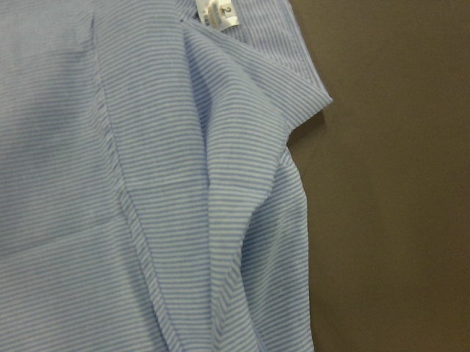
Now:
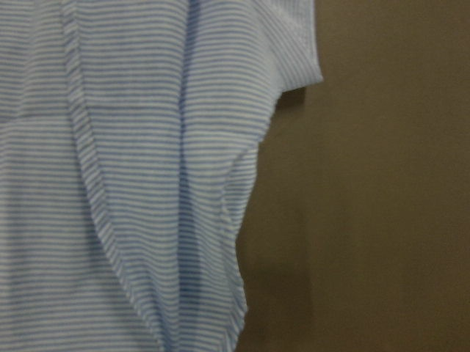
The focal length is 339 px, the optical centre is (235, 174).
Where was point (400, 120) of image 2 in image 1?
[415, 103]
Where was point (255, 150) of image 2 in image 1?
[297, 182]
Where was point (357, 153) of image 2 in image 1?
[386, 147]
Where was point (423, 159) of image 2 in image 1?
[450, 129]
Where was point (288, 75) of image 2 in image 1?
[302, 108]
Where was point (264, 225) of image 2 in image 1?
[327, 236]
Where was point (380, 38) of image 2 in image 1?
[371, 40]
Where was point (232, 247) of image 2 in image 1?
[306, 265]
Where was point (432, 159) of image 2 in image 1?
[458, 126]
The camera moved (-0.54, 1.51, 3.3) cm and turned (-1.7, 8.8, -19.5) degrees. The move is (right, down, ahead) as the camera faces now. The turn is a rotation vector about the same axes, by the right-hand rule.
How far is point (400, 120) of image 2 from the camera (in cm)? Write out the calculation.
Match in image 1: (415, 103)
Lens distortion: small
Without the rotation = (415, 103) rotated by (1.7, -8.8, 19.5) degrees = (368, 150)
Disparity in x = 368 - 400 = -32 px
Pixels from centre = 368 - 235 = 133 px
Depth = (focal length × move right - pixels from centre × move ahead) / disparity = (339 × (-0.54) - 133 × 3.3) / (-32) = (-183.06 - 438.9) / (-32) = -621.96 / (-32) = 19.4 cm
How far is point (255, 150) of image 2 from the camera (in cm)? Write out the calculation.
Match in image 1: (297, 182)
Lens distortion: small
Without the rotation = (297, 182) rotated by (1.7, -8.8, 19.5) degrees = (241, 183)
Disparity in y = 183 - 150 = 33 px
Pixels from centre = 183 - 174 = 9 px
Depth = (focal length × move down - pixels from centre × move ahead) / disparity = (339 × 1.51 - 9 × 3.3) / 33 = (511.89 - 29.7) / 33 = 482.19 / 33 = 14.6 cm
